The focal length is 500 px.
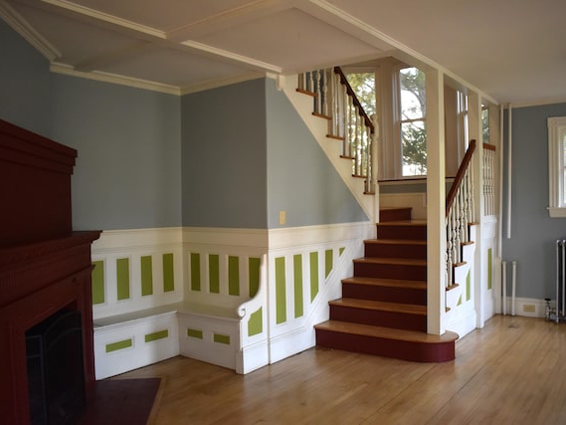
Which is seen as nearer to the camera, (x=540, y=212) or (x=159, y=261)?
(x=159, y=261)

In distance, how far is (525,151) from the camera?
5863mm

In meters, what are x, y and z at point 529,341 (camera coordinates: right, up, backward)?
(2.39, -1.25, -4.79)

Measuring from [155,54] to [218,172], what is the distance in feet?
4.03

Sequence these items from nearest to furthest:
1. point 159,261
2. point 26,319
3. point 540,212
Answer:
point 26,319
point 159,261
point 540,212

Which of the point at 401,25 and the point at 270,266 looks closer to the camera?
the point at 401,25

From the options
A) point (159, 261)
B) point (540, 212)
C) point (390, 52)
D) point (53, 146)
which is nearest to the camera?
point (53, 146)

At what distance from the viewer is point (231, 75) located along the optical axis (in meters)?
4.35

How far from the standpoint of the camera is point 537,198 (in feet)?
19.1

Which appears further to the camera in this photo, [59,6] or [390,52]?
[390,52]

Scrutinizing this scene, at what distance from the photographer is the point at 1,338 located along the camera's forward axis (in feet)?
6.85

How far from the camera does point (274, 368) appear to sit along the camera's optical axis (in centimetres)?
415

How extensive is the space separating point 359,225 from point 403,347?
1.57 metres

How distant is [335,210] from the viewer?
5.06 meters

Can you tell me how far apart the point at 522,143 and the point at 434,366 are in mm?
3188

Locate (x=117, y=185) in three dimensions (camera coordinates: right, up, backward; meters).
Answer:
(-1.42, 0.23, -4.31)

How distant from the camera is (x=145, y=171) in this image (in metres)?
4.53

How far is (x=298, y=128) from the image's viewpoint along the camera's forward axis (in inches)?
181

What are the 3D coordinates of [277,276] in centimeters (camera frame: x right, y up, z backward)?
(-5, -55, -434)

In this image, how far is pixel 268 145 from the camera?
4.24 meters

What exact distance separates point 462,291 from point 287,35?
10.2 feet

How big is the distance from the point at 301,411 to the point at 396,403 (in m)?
0.65

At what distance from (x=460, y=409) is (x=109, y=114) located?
11.6 feet
